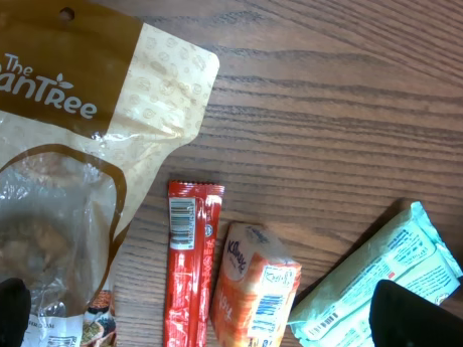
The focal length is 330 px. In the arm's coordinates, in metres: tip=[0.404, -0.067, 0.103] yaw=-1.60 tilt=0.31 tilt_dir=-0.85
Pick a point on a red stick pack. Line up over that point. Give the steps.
Red stick pack: pixel (193, 197)
Spot straight below the gripper: (153, 194)
Offset right in the image ~ 0.023 m
Offset up in the image ~ -0.001 m
Image right, in the arm's axes = (cos(yaw), sin(yaw)) = (cos(-1.60), sin(-1.60)) = (-0.029, -1.000)
Image up, in the arm's axes = (-sin(yaw), cos(yaw)) = (1.000, -0.029)
Move = offset right * image right + offset up * image up = 0.023 * (-0.029, -1.000) + (-0.001) * (1.000, -0.029) = (-0.002, -0.023) m
New position = tip + move = (0.404, -0.067) + (-0.002, -0.023) = (0.402, -0.090) m
Length of the move = sqrt((-0.002)**2 + (-0.023)**2) = 0.023 m
Already lined up (within 0.02 m)? 0.023 >= 0.02, so no
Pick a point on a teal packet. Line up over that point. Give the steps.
Teal packet: pixel (404, 256)
Spot straight below the gripper: (153, 194)
Offset right in the image ~ 0.168 m
Offset up in the image ~ -0.048 m
Image right, in the arm's axes = (cos(yaw), sin(yaw)) = (cos(-1.60), sin(-1.60)) = (-0.029, -1.000)
Image up, in the arm's axes = (-sin(yaw), cos(yaw)) = (1.000, -0.029)
Move = offset right * image right + offset up * image up = 0.168 * (-0.029, -1.000) + (-0.048) * (1.000, -0.029) = (-0.053, -0.167) m
New position = tip + move = (0.404, -0.067) + (-0.053, -0.167) = (0.351, -0.234) m
Length of the move = sqrt((-0.053)**2 + (-0.167)**2) = 0.175 m
Already lined up (within 0.02 m)? 0.175 >= 0.02, so no
